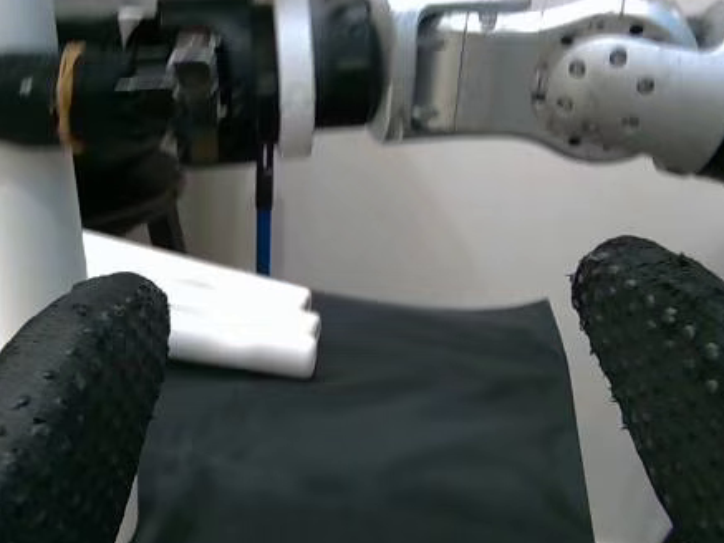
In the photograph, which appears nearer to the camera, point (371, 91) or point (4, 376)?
point (4, 376)

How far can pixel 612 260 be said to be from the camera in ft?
0.32

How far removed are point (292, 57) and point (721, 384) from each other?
175 mm

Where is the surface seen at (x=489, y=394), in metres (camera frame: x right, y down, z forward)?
(0.080, 0.077, 0.432)

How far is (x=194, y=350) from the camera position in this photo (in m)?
0.42

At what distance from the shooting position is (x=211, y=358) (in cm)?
42.3

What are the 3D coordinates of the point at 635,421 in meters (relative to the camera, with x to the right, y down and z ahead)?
(0.035, 0.019, 0.090)

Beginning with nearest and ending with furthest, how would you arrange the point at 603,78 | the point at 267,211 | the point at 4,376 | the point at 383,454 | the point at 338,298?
the point at 4,376
the point at 603,78
the point at 383,454
the point at 338,298
the point at 267,211

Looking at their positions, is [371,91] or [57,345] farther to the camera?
[371,91]

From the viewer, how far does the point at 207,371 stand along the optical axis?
1.392ft

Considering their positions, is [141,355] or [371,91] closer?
[141,355]

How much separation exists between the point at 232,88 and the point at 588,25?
0.12m

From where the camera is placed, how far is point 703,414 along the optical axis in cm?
7.7

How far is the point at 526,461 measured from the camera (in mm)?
383

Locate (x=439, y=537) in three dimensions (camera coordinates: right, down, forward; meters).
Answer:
(0.037, 0.126, 0.329)

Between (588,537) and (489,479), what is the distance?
2.13 inches

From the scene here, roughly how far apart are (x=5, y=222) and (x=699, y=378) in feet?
0.72

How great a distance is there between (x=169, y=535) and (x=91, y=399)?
271 mm

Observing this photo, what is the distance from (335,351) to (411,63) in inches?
10.56

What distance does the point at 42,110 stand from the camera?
0.20 m

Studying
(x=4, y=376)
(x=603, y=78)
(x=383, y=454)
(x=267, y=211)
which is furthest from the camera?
(x=267, y=211)

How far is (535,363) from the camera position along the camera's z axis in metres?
0.47

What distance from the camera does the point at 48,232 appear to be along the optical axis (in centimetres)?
23.3
